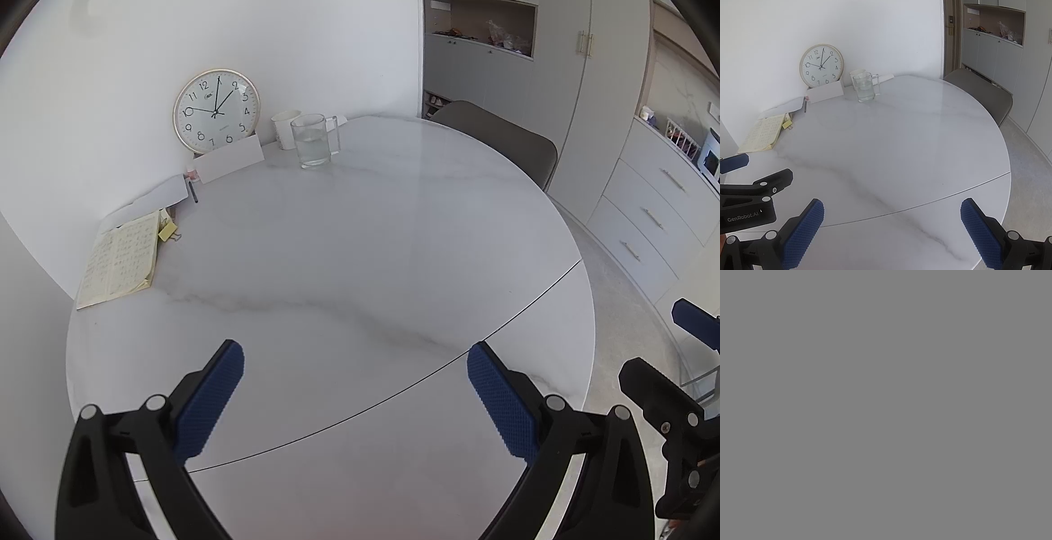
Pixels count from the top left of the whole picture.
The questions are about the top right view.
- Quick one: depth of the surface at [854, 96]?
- 825 millimetres.
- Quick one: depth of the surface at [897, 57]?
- 922 millimetres.
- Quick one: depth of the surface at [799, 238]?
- 72 millimetres.
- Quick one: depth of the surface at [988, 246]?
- 61 millimetres.
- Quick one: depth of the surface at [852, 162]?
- 493 millimetres.
